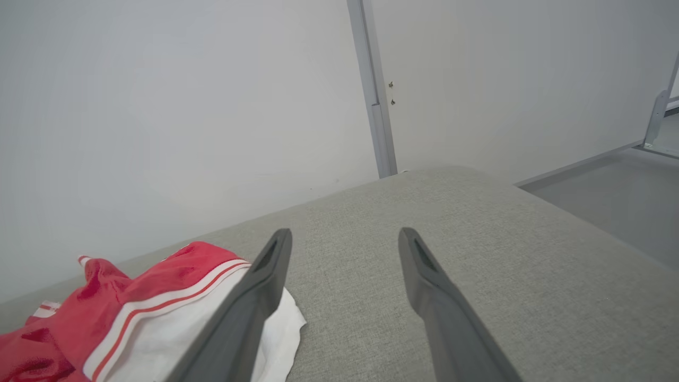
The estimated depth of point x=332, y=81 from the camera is 0.525 m.
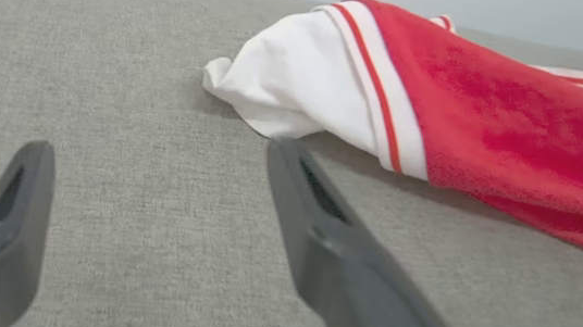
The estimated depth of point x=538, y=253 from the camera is 0.279 m.
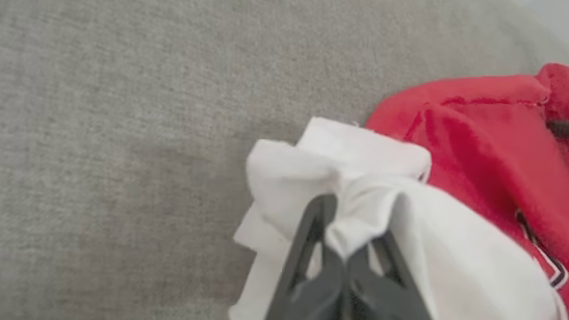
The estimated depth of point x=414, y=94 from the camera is 0.223 m.
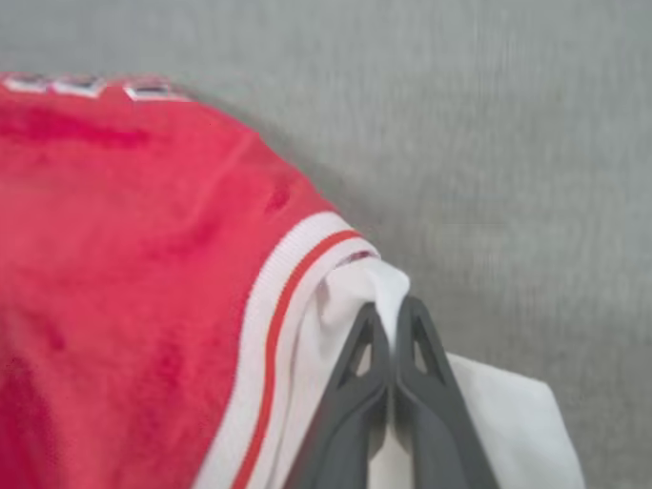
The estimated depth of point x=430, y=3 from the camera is 0.210 m.
